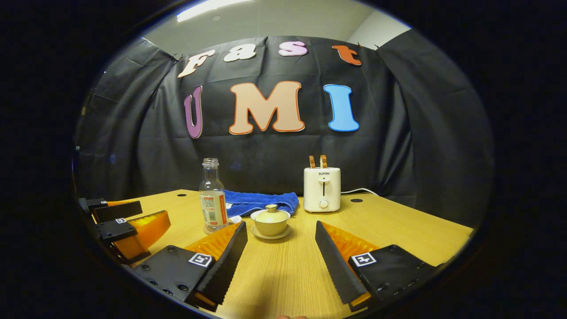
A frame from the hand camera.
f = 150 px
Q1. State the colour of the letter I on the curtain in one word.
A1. Blue

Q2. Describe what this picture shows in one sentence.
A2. A fisheye view of a wooden table with a glass bottle, a lidded cup on a saucer, a blue cloth and a white toaster, with gripper fingers in front and colourful letters on a black curtain behind.

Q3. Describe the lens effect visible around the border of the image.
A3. Fisheye distortion with black edges

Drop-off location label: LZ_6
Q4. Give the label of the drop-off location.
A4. LZ_6

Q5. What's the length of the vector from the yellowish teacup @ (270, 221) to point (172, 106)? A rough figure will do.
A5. 103 cm

